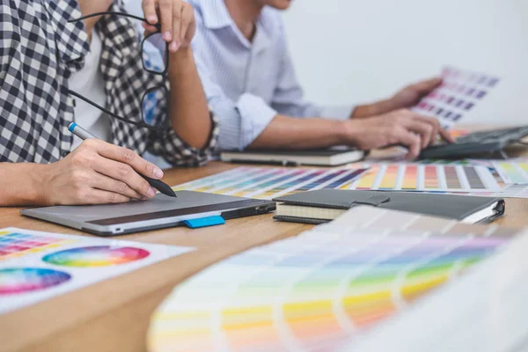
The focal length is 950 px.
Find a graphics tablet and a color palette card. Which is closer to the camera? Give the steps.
Graphics tablet: at (150, 212), depth ≈ 97.2 cm
Color palette card: at (273, 181), depth ≈ 121.2 cm
Comparison: 97.2 < 121.2
Closer to the camera: graphics tablet
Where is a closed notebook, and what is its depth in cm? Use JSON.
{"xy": [385, 200], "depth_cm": 95.5}
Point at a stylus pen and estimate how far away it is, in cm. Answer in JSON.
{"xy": [150, 181], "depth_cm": 104.1}
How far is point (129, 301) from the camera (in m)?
0.762
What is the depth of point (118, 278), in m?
0.802
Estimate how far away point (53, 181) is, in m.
1.049
